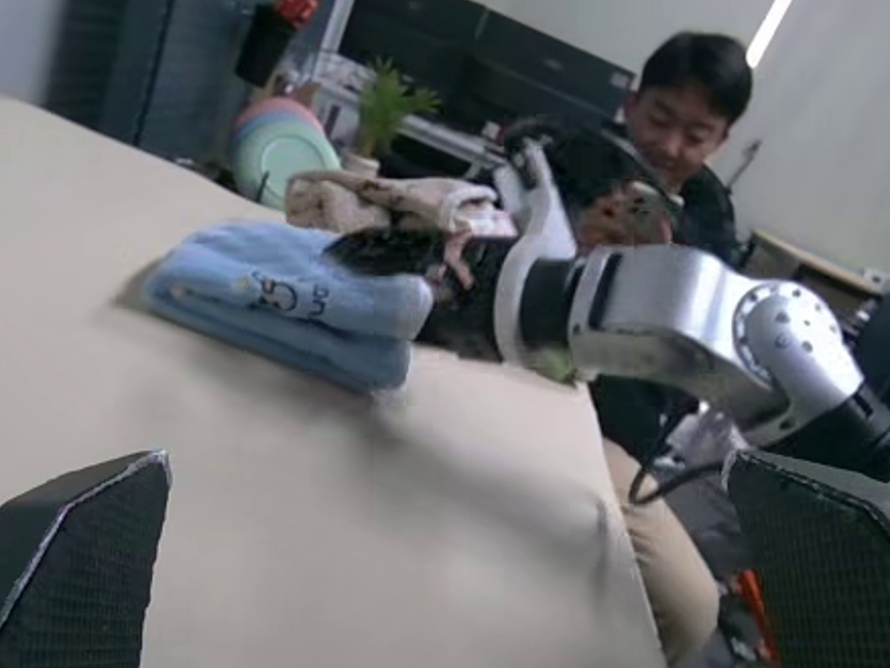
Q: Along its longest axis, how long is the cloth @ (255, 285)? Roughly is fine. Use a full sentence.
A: Along its longest axis, the cloth @ (255, 285) measures 154 mm.
